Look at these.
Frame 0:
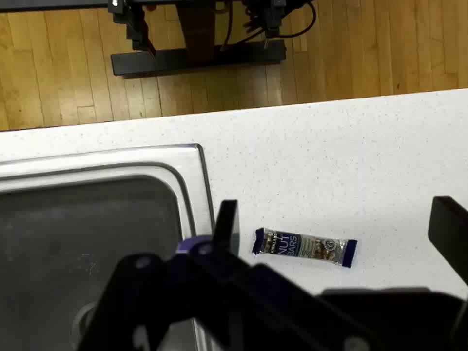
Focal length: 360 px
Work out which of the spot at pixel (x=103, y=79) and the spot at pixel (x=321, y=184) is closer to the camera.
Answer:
the spot at pixel (x=321, y=184)
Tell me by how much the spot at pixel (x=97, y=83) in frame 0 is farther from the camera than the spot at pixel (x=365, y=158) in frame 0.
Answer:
80.8 centimeters
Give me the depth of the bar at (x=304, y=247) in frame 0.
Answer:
53.6 centimeters
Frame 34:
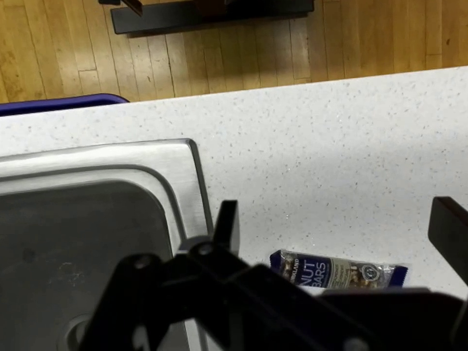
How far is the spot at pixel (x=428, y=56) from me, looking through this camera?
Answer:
116.8 centimeters
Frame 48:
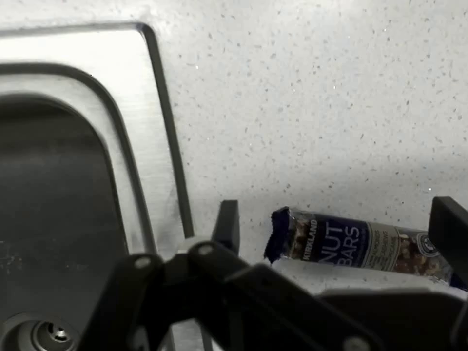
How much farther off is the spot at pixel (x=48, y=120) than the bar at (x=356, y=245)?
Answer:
12.3 centimeters
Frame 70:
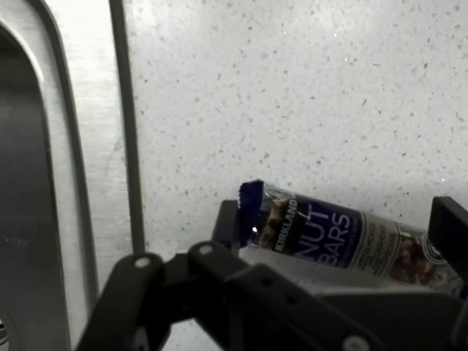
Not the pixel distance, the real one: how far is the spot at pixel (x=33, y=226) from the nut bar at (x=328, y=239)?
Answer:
29.2 centimeters
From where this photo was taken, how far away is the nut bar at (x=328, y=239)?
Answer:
19.3 centimeters
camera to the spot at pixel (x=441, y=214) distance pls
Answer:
14.2 centimeters
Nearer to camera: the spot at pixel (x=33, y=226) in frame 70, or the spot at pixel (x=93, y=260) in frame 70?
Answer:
the spot at pixel (x=93, y=260) in frame 70
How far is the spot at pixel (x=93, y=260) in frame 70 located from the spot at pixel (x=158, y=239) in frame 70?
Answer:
4.1 centimeters
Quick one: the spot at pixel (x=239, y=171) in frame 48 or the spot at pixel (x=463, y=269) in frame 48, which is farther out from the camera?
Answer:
the spot at pixel (x=239, y=171) in frame 48
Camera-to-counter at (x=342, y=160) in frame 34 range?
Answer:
38.4 centimeters
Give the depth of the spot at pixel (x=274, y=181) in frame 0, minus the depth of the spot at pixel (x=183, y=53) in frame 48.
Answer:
29.7 centimeters
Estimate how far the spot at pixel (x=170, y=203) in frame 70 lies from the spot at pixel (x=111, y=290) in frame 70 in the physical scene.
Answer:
11.7 centimeters
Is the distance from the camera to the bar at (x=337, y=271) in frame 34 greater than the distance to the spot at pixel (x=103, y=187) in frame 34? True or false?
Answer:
false
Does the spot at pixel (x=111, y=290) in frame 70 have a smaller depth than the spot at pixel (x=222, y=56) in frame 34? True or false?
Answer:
true
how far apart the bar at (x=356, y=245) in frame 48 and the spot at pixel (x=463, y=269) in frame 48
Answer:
12.0 centimeters
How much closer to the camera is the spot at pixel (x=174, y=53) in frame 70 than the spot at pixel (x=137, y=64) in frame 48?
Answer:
4.4 centimeters
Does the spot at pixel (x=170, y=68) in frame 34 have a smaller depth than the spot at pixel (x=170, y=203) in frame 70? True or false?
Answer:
false
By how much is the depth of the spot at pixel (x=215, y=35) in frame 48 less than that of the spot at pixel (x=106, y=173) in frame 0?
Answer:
28.7 centimeters
